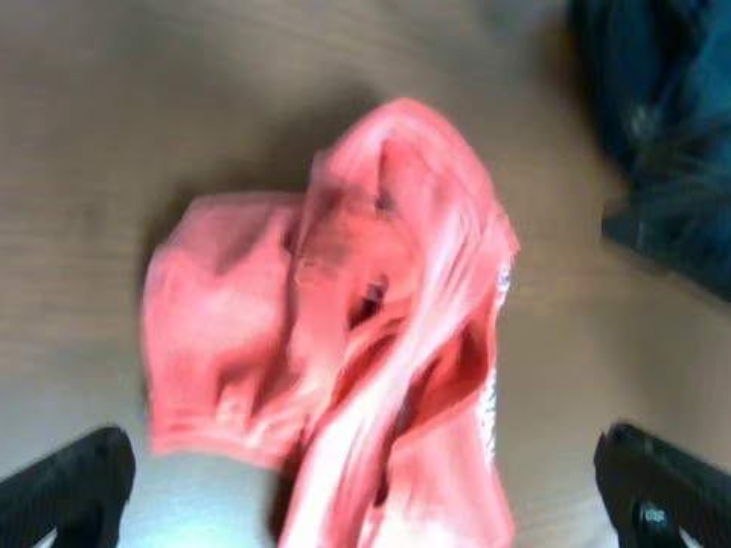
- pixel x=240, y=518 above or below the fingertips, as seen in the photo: below
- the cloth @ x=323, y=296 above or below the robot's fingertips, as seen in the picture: above
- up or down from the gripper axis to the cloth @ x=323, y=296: down
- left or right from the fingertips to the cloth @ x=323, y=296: left
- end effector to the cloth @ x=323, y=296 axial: 0.141 m
